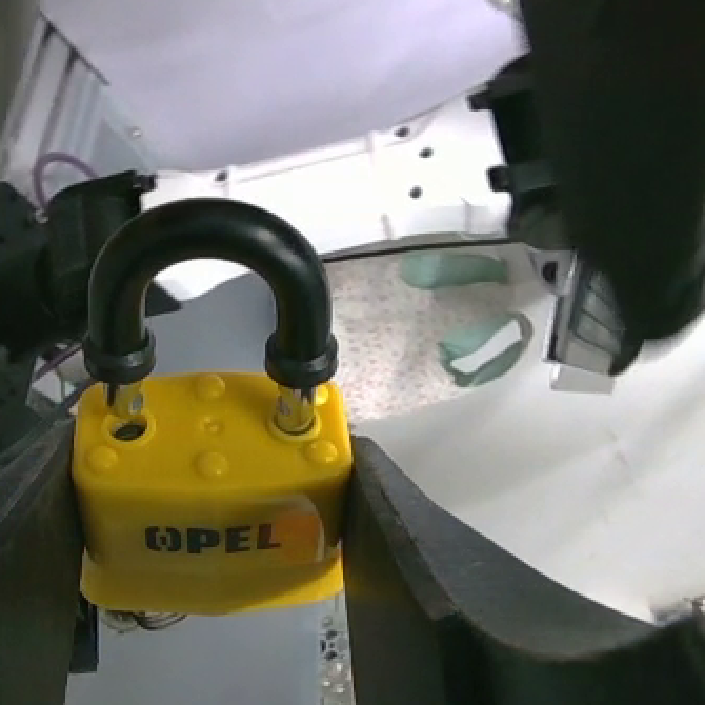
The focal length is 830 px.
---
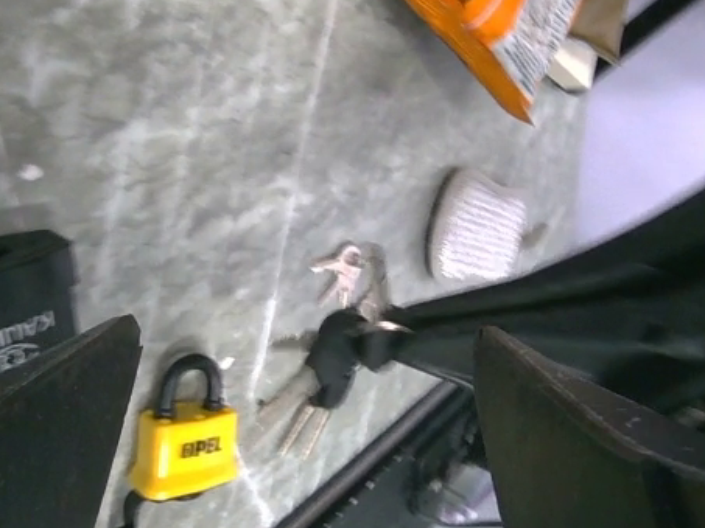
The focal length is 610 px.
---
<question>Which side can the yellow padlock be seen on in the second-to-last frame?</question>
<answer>left</answer>
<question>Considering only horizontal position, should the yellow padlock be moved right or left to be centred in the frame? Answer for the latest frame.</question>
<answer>right</answer>
